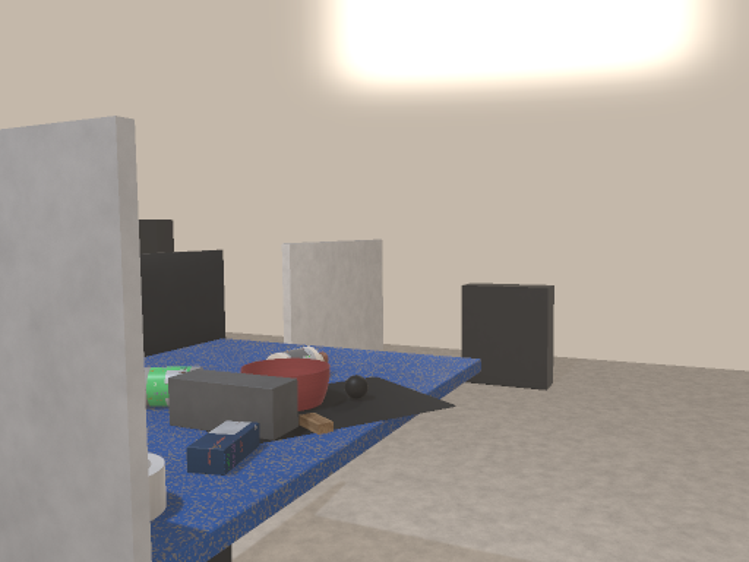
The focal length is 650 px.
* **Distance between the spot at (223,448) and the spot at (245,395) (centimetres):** 15.1 cm
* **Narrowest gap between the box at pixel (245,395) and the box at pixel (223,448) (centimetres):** 2.6 cm
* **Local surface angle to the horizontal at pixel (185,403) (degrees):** 90 degrees
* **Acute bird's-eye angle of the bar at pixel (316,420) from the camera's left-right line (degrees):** 56 degrees
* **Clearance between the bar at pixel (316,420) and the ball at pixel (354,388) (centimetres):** 12.9 cm
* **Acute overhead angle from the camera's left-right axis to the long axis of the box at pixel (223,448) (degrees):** 78 degrees
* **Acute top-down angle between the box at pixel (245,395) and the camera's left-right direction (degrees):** 24 degrees
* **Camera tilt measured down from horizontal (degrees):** 5 degrees
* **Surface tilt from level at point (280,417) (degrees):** 90 degrees
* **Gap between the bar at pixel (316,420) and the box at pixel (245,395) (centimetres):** 0.7 cm
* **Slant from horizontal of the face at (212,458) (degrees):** 90 degrees
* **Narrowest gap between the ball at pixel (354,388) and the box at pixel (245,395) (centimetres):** 16.2 cm
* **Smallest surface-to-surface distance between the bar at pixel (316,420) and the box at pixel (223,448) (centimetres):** 9.1 cm
